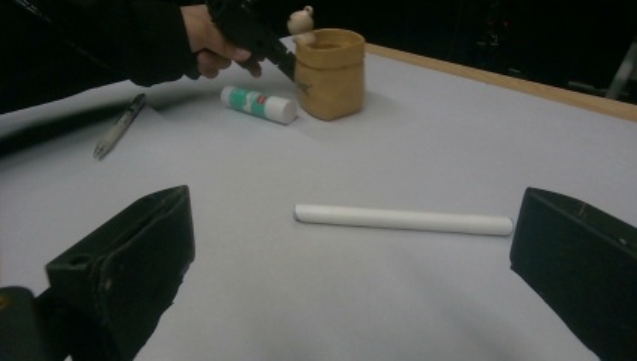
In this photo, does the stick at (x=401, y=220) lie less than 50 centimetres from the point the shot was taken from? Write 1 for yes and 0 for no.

1

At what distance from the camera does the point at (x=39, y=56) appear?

That's 30.0 centimetres.

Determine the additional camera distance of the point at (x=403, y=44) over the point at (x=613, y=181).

Around 129.6 centimetres deeper.

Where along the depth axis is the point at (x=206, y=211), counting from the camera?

Its depth is about 25.1 centimetres.

